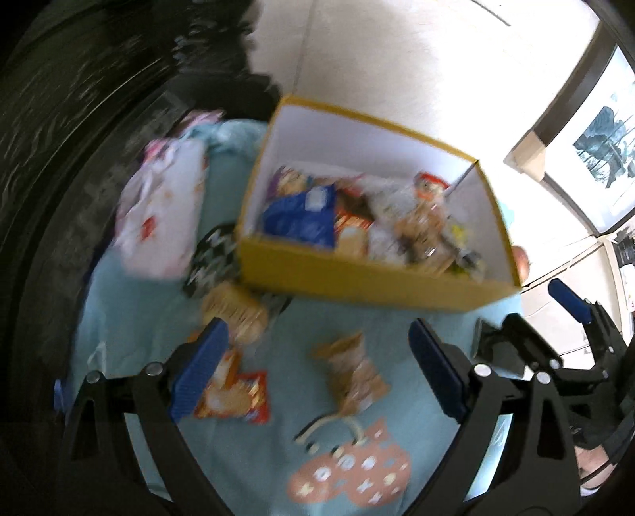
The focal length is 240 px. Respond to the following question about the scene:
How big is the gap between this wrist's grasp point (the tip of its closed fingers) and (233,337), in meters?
0.124

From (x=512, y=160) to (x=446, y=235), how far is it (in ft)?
1.109

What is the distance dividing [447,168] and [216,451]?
0.508m

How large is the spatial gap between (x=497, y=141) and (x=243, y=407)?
62.4 centimetres

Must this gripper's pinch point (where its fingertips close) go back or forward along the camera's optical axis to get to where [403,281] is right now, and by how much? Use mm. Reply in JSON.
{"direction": "forward", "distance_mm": 79}

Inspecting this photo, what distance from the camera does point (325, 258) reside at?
0.597ft

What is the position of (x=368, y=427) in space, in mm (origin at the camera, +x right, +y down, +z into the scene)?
(61, 204, 229)

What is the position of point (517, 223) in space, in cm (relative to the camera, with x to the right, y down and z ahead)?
(62.2, -9.3, 56.2)

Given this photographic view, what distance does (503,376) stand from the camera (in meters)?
0.283

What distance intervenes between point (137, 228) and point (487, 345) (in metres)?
0.500

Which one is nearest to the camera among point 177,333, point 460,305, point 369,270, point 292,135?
point 369,270

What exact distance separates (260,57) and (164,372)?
46.2cm

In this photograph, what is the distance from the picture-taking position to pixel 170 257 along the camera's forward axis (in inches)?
9.50

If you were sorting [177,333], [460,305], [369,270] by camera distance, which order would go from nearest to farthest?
[369,270]
[177,333]
[460,305]

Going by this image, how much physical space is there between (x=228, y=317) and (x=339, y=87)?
16.01 inches

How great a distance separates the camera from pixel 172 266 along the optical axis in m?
0.242

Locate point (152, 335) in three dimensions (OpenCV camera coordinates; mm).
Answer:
(-185, 92, 219)

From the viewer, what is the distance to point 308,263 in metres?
0.193

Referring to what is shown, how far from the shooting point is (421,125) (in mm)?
400

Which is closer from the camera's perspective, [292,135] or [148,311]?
[148,311]

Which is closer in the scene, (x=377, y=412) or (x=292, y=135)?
(x=377, y=412)

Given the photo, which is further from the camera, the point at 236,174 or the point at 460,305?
the point at 236,174

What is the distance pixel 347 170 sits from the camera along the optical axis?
15.26 inches

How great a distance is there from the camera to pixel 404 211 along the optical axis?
267 mm

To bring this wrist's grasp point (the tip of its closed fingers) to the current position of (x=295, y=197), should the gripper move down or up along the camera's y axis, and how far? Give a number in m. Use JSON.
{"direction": "up", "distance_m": 0.098}

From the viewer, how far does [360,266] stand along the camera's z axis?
0.620 ft

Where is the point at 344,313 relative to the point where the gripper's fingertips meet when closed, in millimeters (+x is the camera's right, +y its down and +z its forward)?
(34, 37, 156)
